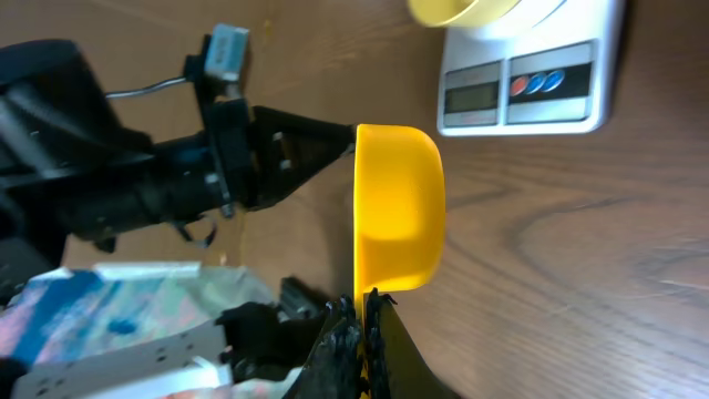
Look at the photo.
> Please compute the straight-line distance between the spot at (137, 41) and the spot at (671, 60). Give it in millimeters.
954 millimeters
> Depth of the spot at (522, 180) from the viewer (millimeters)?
305 millimeters
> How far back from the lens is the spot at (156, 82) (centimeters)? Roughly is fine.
85 centimeters
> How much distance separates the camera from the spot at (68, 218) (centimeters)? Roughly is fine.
22 centimeters
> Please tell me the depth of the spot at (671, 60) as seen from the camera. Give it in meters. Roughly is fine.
0.23 meters
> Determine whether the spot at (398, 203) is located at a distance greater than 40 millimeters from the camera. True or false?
True
